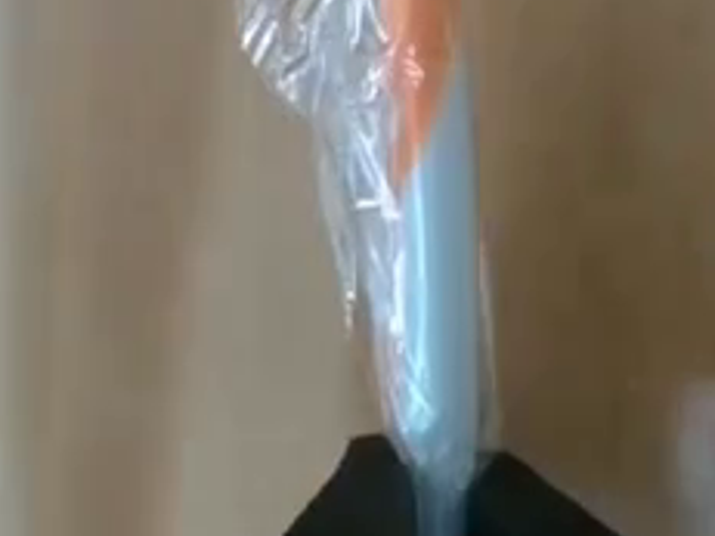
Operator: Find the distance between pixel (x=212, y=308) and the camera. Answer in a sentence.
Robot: The camera is separated from pixel (x=212, y=308) by 11.7 centimeters.
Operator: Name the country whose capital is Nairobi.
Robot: Nairobi is the capital of Kenya.
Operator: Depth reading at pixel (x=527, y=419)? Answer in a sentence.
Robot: The estimated depth of pixel (x=527, y=419) from the camera is 11.2 centimeters.
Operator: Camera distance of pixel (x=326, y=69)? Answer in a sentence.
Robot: Measured from the camera, pixel (x=326, y=69) is 10.7 centimeters away.
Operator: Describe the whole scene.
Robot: A long, pale blue-grey and orange item in crinkled clear plastic stands out in the middle of the view. Two dark gripper fingers are at the bottom edge, on either side of it. The background is a blurry tan and brown surface.
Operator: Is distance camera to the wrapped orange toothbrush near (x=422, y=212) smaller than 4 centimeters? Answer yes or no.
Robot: no
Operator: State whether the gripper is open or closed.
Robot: Closed around an object
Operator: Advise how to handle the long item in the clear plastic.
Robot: Grip the firm handle, not the loose plastic
